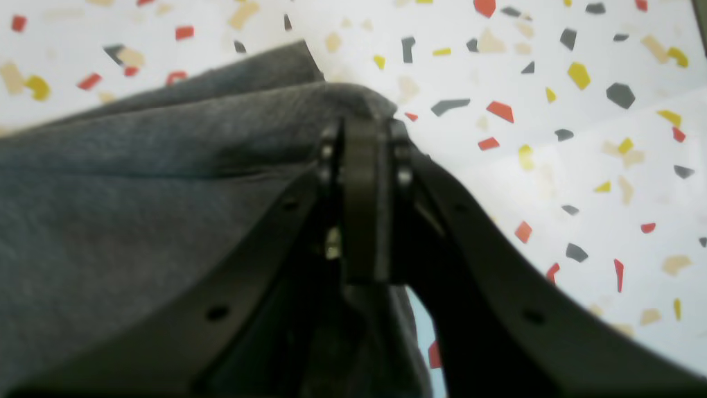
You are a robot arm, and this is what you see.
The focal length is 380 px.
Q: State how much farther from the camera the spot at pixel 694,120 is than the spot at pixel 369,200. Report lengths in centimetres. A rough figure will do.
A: 9
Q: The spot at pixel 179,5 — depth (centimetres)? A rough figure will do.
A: 18
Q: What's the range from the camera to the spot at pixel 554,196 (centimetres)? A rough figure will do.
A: 17
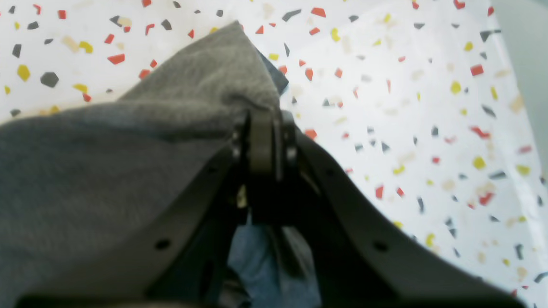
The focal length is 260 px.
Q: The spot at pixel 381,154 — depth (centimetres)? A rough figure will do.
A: 24
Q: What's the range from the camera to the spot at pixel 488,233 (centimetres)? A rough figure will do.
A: 24
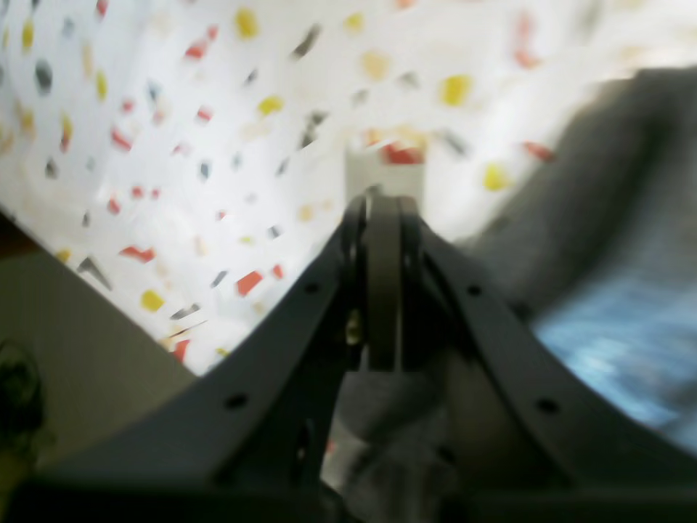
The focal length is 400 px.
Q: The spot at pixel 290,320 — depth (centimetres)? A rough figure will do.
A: 8
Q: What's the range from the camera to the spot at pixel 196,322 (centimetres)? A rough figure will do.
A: 22
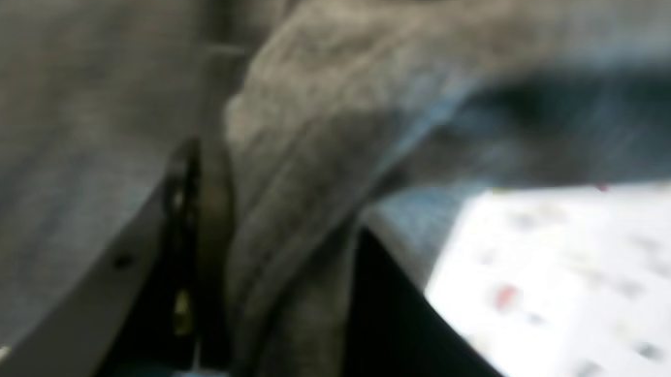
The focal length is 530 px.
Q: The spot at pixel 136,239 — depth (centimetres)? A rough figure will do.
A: 8
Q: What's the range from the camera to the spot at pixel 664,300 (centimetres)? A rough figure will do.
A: 23
